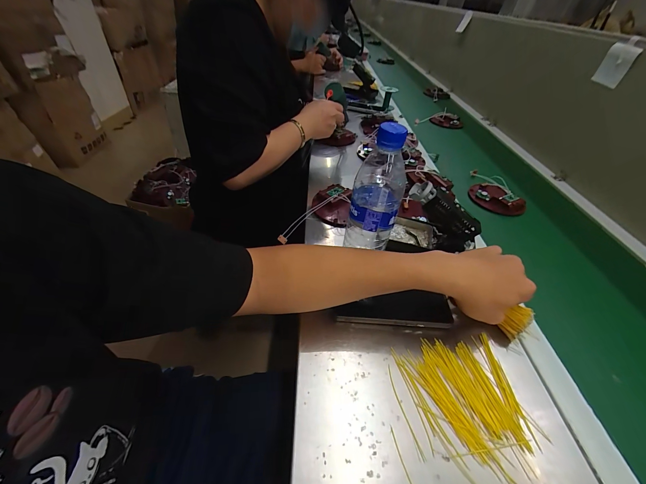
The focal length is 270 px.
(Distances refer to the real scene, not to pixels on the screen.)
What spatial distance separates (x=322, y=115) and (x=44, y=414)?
2.013 ft

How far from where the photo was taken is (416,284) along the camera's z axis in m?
0.32

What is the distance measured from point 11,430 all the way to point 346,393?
0.26m

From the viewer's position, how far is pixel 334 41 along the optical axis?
6.987 ft

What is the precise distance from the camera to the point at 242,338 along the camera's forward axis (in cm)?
113.8

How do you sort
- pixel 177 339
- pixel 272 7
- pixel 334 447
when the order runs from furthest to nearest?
pixel 177 339
pixel 272 7
pixel 334 447

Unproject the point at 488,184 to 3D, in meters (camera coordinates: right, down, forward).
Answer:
(0.403, -0.140, 0.666)

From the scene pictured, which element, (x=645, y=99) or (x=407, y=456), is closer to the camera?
(x=407, y=456)

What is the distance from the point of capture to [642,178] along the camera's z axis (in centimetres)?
69.9

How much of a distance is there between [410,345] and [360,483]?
0.515ft

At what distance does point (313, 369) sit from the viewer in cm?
32.1

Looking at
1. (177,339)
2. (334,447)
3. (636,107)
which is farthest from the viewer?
(177,339)

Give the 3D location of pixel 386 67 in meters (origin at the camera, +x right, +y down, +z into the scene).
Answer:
(0.434, -1.195, 1.872)

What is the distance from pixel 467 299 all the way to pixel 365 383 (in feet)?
0.49

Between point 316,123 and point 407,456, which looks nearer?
point 407,456

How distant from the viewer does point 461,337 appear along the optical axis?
1.216 feet

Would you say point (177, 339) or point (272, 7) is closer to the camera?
point (272, 7)

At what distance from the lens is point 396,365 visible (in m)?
0.33

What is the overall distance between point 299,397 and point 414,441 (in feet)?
0.41

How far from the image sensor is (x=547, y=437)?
28.9cm

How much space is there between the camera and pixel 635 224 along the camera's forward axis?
29.89 inches

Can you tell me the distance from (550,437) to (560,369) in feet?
0.28

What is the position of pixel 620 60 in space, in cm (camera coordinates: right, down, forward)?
(65.5, -40.0, 60.2)
